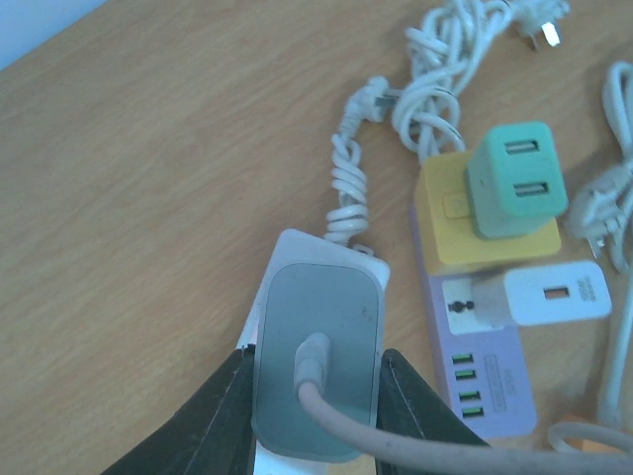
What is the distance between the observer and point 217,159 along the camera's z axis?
313 mm

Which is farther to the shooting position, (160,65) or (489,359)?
(160,65)

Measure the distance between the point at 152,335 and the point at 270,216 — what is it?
125mm

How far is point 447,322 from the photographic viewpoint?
0.24 metres

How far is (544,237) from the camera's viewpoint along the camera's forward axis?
0.19 meters

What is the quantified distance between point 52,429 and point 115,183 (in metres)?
0.19

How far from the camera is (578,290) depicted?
193 millimetres

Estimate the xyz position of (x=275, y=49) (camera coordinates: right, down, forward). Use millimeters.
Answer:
(-32, -157, 330)

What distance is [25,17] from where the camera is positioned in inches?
12.97

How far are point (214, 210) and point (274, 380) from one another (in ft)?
0.77

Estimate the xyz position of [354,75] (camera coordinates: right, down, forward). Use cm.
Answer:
(3.4, -13.0, 31.8)

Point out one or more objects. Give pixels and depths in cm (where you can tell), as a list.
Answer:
- white power strip (331, 250): 25.8 cm
- coiled white cable (435, 59)
- green USB charger (514, 178): 15.2 cm
- grey-green plug (316, 357): 7.9 cm
- white charger (554, 293): 19.4 cm
- purple strip (485, 367): 23.5 cm

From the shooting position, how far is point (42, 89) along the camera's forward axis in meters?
0.34

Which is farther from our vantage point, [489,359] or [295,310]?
[489,359]

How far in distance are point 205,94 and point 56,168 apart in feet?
0.46

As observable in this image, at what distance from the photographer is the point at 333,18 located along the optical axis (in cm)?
33.1

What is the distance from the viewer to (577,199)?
0.26 metres

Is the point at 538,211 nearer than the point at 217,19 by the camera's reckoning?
Yes
